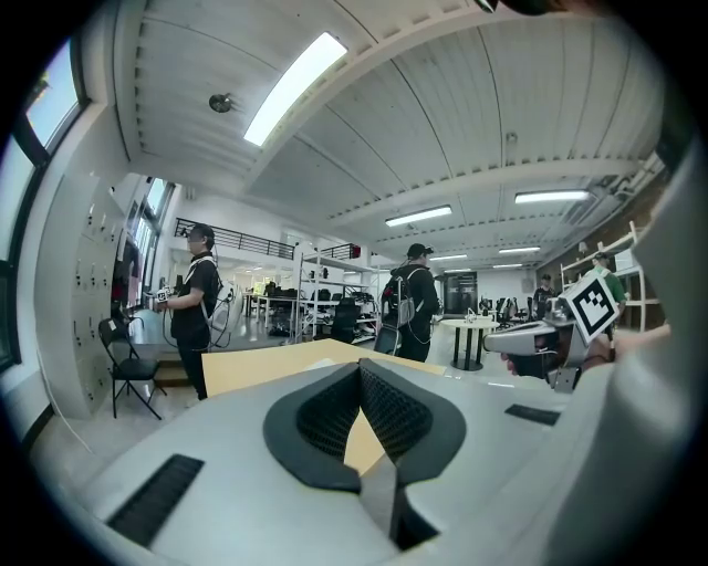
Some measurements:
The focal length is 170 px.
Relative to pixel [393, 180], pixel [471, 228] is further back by 1.26 m.
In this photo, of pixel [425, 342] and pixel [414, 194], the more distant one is pixel [414, 194].
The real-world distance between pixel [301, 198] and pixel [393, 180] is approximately 1.60 m.
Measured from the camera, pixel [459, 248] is 4.89 m away.
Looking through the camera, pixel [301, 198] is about 2.71 m away.
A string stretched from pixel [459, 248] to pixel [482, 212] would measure 2.32 m.
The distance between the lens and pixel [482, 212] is 2.74 m.
